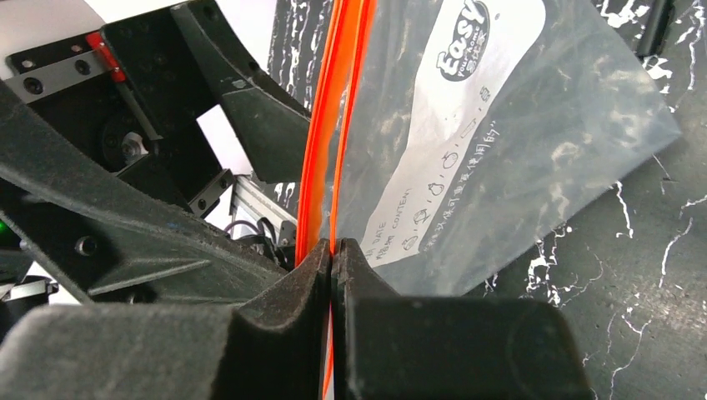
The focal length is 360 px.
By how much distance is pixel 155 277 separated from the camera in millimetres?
130

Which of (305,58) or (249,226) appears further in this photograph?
(249,226)

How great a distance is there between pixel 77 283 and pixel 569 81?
358mm

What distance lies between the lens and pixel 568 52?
0.999 ft

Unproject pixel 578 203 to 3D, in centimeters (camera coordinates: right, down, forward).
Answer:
(18.8, 0.0, 30.1)

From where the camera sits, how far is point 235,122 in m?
0.20

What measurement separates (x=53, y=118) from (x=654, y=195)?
0.36 metres

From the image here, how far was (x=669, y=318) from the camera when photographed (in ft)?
0.85

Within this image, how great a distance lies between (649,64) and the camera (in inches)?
10.39

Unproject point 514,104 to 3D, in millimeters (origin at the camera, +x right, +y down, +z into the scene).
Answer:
(152, -94, 340)

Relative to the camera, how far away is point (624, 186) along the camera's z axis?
0.28m

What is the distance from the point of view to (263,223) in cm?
70.2

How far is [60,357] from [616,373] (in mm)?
364

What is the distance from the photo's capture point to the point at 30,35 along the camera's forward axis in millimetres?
139

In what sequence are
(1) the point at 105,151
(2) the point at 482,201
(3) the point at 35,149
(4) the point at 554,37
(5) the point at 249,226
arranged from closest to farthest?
(3) the point at 35,149
(1) the point at 105,151
(4) the point at 554,37
(2) the point at 482,201
(5) the point at 249,226

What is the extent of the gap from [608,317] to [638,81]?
0.18 meters

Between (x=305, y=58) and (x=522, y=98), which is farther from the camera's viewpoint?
(x=305, y=58)
